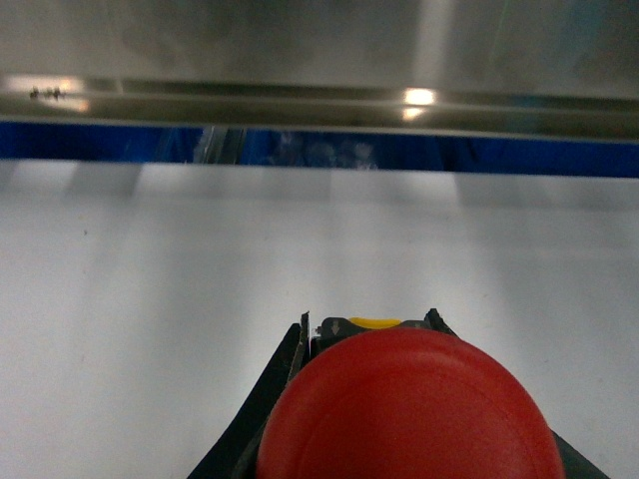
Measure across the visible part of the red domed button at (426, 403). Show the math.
Real size ≈ 4.0 cm
Edge pixels: (277, 403), (534, 403)
Size in the image = 534 - 277 = 257 px
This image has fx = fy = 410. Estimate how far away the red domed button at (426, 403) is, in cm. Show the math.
Depth = focal length · real size / size in the image = 410 · 4.0 / 257 = 6.4 cm
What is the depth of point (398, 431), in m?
0.058
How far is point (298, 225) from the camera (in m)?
0.311
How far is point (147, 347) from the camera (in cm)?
25.7
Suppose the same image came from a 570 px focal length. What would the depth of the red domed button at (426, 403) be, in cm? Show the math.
Depth = focal length · real size / size in the image = 570 · 4.0 / 257 = 8.9 cm
